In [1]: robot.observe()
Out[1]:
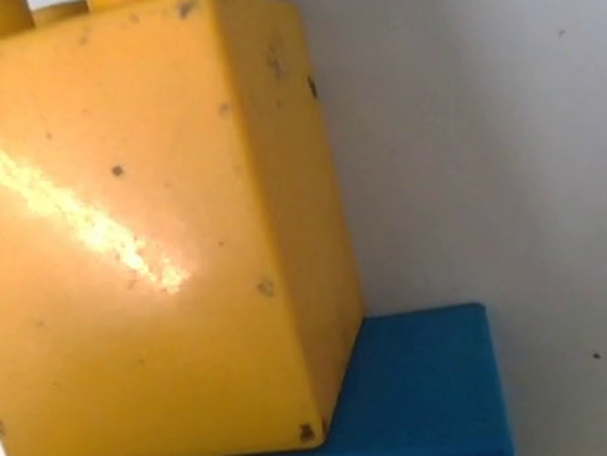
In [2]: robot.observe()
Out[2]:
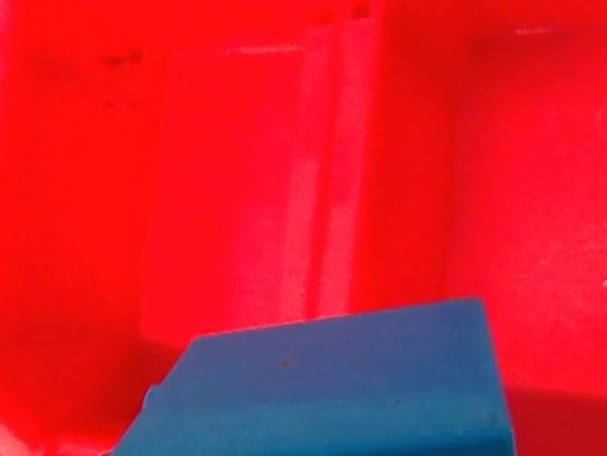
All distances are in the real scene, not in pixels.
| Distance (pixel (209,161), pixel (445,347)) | 20.1 cm. |
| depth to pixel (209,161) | 26.6 cm. |
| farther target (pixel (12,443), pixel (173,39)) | Pixel (173,39). |
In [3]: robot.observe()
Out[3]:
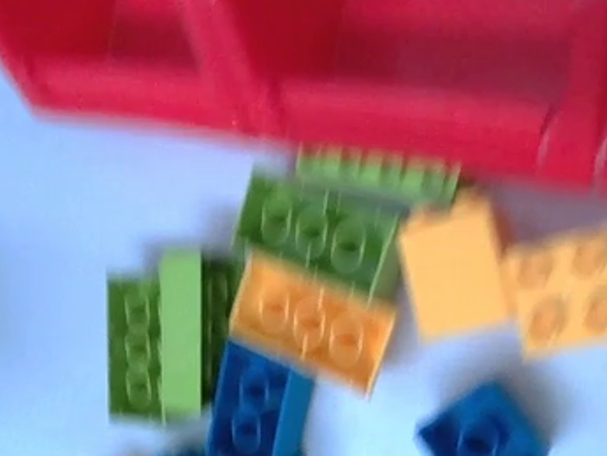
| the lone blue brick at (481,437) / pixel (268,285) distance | 9.6 cm. |
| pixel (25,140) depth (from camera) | 36.4 cm. |
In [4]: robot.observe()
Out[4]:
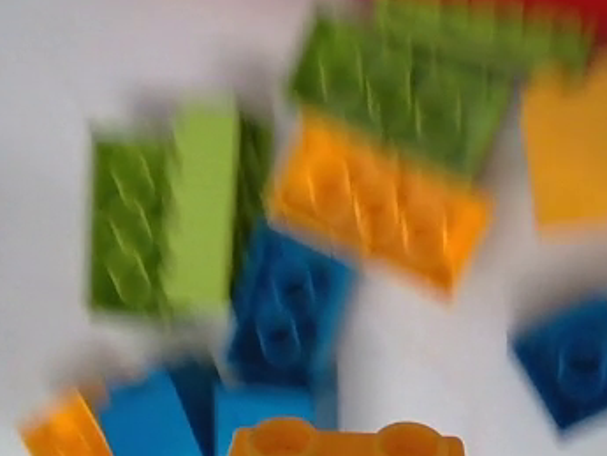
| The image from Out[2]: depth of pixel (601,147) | 20.6 cm. |
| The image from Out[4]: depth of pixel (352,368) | 23.2 cm. |
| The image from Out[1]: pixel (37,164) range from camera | 5.7 cm. |
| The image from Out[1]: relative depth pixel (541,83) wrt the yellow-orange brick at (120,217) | 2.1 cm. |
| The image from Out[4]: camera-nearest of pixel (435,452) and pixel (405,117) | Pixel (435,452). |
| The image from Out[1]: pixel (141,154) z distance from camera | 5.5 cm. |
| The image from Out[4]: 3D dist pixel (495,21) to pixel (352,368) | 11.7 cm. |
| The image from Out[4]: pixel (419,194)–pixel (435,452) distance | 12.6 cm. |
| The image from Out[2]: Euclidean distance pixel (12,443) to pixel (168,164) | 11.5 cm. |
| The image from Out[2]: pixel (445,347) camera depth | 7.6 cm. |
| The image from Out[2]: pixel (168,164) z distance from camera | 27.4 cm. |
